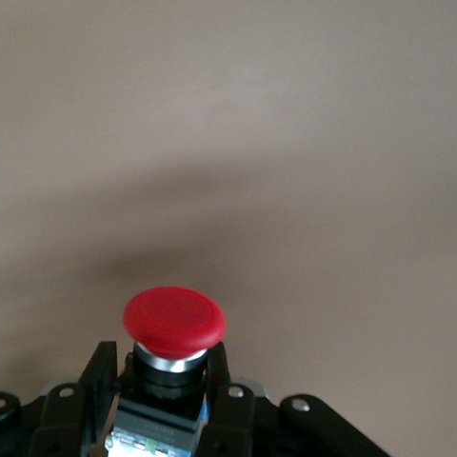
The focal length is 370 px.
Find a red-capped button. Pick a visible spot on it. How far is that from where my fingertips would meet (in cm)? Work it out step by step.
Where the fingertips would meet: pixel (162, 364), depth ≈ 16.4 cm
Red-capped button: pixel (175, 321), depth ≈ 13.9 cm
Ahead = object depth - fingertip depth = 13.9 - 16.4 = -2.5 cm
Right of the fingertips ≈ 0.6 cm
Down from the fingertips ≈ -2.5 cm
Total distance = sqrt(ahead^2 + right^2 + down^2) = sqrt((-2.5)^2 + 0.6^2 + (-2.5)^2) = 3.6 cm
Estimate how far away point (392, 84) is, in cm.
34.0
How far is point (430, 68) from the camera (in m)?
0.336
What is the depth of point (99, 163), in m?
0.366
